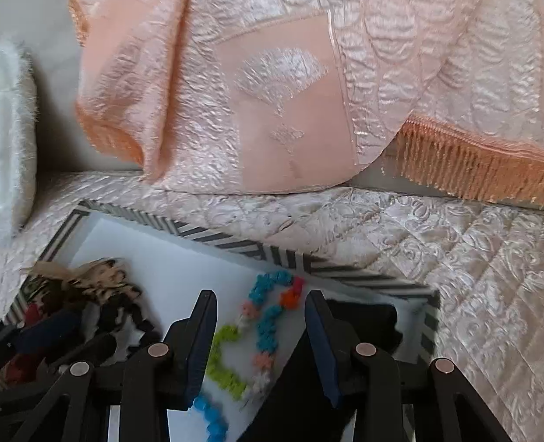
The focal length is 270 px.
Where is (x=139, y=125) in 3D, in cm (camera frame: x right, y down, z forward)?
(-13.2, -9.8, 23.9)

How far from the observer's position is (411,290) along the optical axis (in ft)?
0.435

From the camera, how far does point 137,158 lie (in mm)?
290

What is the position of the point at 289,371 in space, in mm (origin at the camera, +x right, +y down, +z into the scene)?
(10, 78, 125)

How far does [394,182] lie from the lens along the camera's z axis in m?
0.204

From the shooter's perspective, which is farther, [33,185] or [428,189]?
[33,185]

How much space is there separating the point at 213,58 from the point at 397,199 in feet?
0.630

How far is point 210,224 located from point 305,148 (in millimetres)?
108

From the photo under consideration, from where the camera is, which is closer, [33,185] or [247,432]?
[247,432]

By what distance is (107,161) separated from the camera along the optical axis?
0.368 m

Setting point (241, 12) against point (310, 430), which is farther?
point (241, 12)

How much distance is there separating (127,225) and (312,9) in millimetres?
238

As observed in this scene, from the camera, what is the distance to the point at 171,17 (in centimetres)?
15.4

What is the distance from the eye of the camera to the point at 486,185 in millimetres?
157

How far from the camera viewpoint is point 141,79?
192 mm

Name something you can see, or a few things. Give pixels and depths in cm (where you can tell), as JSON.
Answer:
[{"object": "many-coloured bracelet", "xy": [267, 326]}, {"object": "tray", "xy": [210, 233], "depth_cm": 18.1}, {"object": "peach fringed throw", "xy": [298, 51], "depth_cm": 14.8}, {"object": "quilted cover", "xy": [517, 291]}]

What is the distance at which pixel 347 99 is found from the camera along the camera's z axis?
152mm

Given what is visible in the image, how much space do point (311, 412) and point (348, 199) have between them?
0.172 metres
